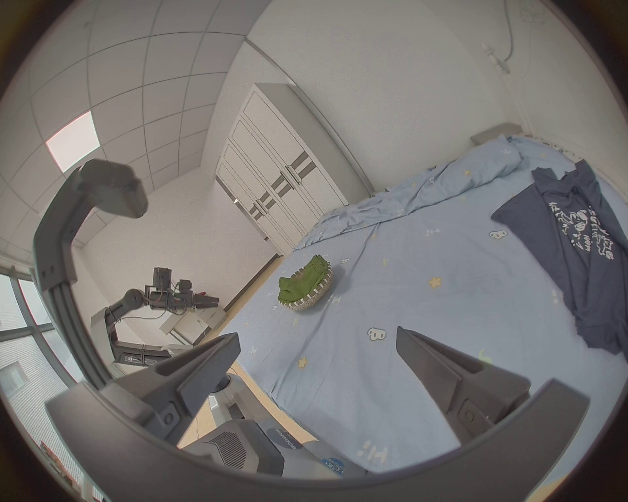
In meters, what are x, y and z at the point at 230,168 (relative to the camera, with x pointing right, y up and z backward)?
(-1.156, 1.171, -2.084)

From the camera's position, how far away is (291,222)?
2.200 meters

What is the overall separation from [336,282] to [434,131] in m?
1.616

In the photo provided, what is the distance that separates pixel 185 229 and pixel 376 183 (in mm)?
3598

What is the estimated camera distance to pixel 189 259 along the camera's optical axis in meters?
2.940

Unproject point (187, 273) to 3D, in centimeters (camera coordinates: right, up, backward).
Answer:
(-248.6, -42.9, -285.8)

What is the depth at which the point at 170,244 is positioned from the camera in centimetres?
276.9

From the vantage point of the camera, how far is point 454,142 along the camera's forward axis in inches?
42.11

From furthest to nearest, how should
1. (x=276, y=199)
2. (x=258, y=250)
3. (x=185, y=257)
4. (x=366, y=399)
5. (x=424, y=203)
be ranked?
(x=258, y=250) > (x=185, y=257) > (x=276, y=199) > (x=424, y=203) > (x=366, y=399)

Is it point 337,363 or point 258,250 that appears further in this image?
point 258,250

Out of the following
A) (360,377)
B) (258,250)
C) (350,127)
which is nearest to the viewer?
(360,377)

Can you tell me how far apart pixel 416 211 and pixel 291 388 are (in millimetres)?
844

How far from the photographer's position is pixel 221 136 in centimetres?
244.2

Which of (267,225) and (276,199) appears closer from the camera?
(276,199)

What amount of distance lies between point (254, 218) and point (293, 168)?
1273 mm

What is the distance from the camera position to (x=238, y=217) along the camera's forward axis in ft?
12.209

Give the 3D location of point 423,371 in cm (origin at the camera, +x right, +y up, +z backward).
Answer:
(5.1, -5.6, -6.0)

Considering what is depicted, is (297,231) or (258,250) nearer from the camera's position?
(297,231)

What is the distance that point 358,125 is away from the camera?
1.456m

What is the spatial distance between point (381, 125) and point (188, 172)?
4063 mm

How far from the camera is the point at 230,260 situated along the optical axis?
3.409m

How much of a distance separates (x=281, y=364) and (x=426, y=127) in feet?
6.461

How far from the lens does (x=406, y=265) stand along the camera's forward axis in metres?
0.502
